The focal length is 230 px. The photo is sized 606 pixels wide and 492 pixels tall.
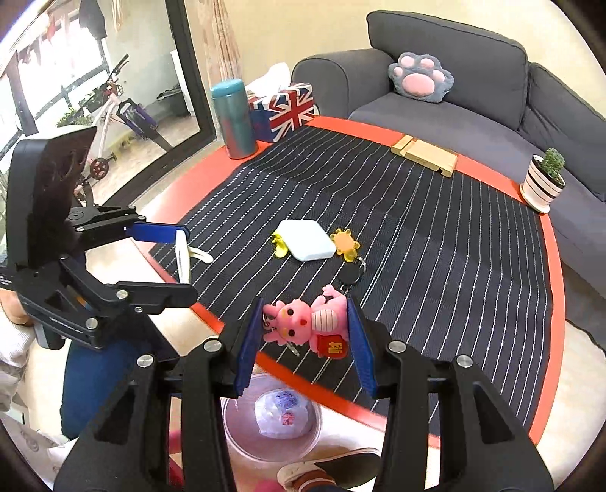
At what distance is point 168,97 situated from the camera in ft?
6.45

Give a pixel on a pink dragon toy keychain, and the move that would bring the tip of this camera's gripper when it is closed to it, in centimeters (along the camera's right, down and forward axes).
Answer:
(310, 322), offset (0.3, 0.1, -2.1)

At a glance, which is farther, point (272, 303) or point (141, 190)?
point (141, 190)

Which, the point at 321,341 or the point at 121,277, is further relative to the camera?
the point at 121,277

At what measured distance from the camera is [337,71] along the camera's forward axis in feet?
1.85

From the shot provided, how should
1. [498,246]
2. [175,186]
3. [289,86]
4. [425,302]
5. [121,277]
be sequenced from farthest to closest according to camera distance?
1. [121,277]
2. [289,86]
3. [175,186]
4. [498,246]
5. [425,302]

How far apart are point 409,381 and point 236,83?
0.45 metres

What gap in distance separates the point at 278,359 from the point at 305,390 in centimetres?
4.1

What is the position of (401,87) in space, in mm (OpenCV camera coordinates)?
(412, -658, 742)

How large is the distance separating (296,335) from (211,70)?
1552 mm

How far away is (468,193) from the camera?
0.33 metres

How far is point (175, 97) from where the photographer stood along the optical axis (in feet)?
6.45

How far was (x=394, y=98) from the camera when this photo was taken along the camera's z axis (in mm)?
741

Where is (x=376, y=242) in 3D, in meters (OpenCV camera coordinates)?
(0.091, -0.004, 0.278)

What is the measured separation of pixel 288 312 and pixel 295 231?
6.15 inches

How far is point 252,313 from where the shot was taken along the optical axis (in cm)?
10.2

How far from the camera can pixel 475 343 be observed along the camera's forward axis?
0.18 meters

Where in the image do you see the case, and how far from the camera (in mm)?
(183, 257), 153 mm

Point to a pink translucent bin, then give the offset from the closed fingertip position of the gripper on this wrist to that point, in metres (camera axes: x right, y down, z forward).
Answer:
(271, 420), offset (-0.084, 0.430, 0.360)

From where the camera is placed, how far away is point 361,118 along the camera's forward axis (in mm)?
638
